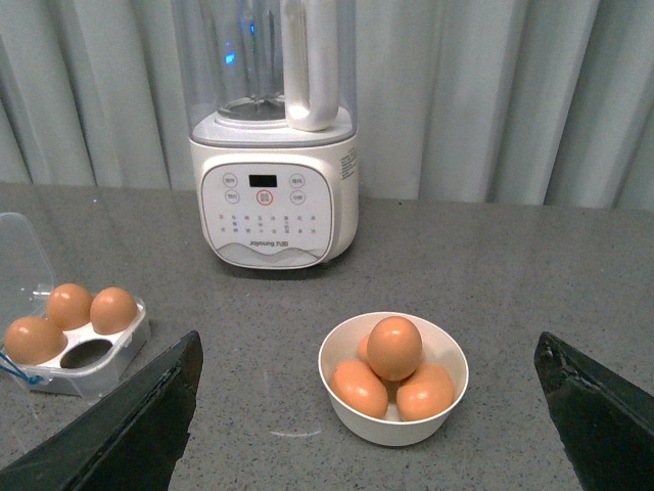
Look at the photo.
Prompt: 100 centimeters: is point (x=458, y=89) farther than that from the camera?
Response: No

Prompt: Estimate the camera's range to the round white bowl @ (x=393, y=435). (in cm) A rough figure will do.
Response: 29 centimeters

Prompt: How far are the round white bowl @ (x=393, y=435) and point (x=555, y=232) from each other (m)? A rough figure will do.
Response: 0.47 meters

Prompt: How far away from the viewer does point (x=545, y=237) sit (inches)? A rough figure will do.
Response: 24 inches

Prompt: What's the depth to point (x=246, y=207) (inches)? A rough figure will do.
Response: 18 inches

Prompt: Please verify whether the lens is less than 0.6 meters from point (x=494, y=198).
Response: No

